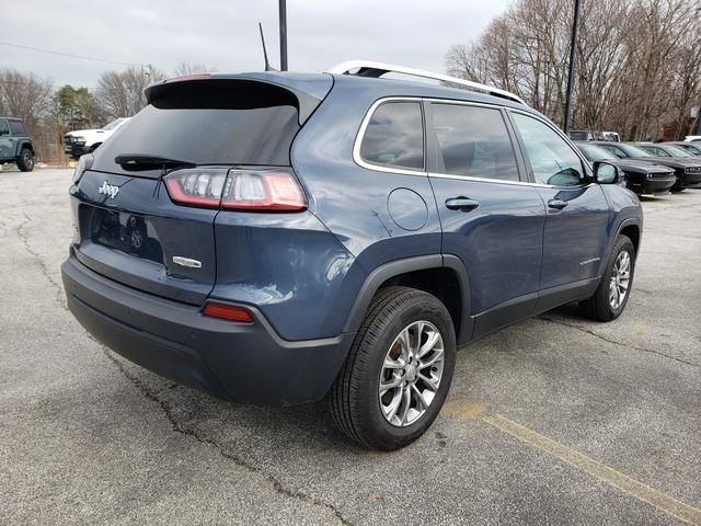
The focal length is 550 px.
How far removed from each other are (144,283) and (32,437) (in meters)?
1.11

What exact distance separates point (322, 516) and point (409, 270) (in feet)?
3.61

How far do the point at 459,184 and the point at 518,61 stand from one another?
1675 inches

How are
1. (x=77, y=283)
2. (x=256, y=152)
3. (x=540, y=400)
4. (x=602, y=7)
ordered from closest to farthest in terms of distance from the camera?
(x=256, y=152), (x=77, y=283), (x=540, y=400), (x=602, y=7)

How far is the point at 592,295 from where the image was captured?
436 cm

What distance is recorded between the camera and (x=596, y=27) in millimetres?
35906

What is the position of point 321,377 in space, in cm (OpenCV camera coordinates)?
(-12, 48, 230)

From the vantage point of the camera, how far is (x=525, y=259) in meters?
3.32

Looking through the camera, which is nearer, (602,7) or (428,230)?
(428,230)

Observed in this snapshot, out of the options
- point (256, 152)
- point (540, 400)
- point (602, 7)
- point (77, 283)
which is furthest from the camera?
point (602, 7)

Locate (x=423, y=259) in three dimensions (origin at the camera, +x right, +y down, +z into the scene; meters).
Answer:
(0.34, -0.02, 2.57)

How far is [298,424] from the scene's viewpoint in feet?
9.47

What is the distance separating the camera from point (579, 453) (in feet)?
8.74

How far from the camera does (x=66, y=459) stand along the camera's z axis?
99.7 inches

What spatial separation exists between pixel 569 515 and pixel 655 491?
0.47 m

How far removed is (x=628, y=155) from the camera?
54.2ft

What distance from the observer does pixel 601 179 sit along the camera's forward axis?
13.8 feet

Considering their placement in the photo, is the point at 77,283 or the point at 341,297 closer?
the point at 341,297

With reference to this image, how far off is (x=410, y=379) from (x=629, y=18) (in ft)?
130

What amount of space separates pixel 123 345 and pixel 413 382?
136cm

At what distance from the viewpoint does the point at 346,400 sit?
95.2 inches

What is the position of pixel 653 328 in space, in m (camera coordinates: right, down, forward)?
(2.54, 0.55, 4.59)
